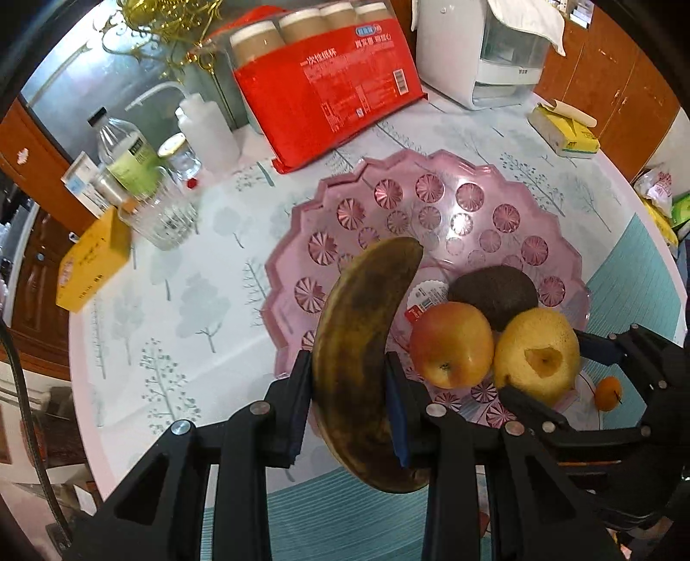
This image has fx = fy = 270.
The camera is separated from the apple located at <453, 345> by 165 millimeters.
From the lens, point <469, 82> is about 289 millimeters away.
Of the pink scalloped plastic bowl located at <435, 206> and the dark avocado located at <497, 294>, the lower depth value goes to the dark avocado.
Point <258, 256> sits 278 millimeters from the camera.
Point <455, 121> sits 340 millimeters from the camera.
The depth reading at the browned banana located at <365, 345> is 102 millimeters.
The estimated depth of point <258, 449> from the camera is 61 millimeters.
